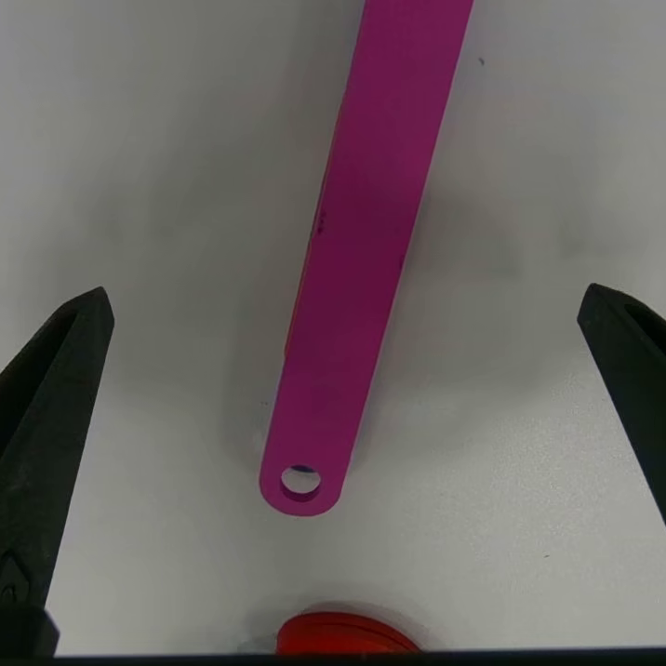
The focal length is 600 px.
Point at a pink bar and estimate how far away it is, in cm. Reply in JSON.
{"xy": [412, 29], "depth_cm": 11.1}
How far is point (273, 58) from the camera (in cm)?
13.0
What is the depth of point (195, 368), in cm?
14.9
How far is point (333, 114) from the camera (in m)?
0.133
